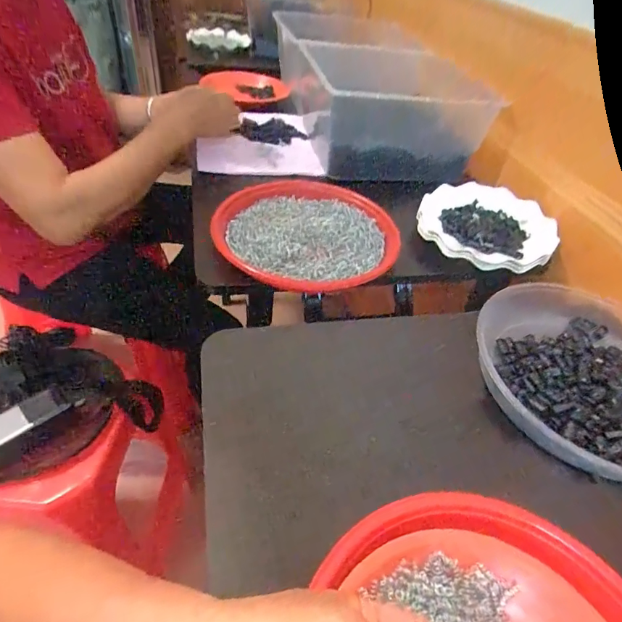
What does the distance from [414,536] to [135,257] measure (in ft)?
1.994

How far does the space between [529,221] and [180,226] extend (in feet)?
1.810

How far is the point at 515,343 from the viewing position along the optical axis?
47.2 cm

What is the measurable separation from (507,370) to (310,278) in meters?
0.239

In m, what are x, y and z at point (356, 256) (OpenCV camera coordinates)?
(0.059, -0.071, 0.564)

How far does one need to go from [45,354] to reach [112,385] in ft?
0.363

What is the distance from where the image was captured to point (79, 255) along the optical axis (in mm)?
702

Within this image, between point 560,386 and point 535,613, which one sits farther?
point 560,386

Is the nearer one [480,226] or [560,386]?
[560,386]

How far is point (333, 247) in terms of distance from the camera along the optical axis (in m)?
0.576

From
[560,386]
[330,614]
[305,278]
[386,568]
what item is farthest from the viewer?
[305,278]

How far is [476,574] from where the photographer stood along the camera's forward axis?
0.281 meters

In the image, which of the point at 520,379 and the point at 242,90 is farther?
the point at 242,90

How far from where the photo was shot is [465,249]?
57.3 centimetres

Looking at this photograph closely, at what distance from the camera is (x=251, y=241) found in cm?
56.0

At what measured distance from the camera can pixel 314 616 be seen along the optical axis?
0.635 feet

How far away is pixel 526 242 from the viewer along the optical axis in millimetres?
602

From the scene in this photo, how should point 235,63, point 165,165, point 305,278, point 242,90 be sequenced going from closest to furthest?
point 305,278 → point 165,165 → point 242,90 → point 235,63

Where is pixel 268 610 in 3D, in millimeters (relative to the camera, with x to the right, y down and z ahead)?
(-20, 139, 200)

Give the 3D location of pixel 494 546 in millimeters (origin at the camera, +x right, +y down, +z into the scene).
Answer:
(126, 161, 295)

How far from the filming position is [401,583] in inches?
10.72

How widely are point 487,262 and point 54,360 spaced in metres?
0.662

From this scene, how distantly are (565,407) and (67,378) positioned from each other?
68.3 cm
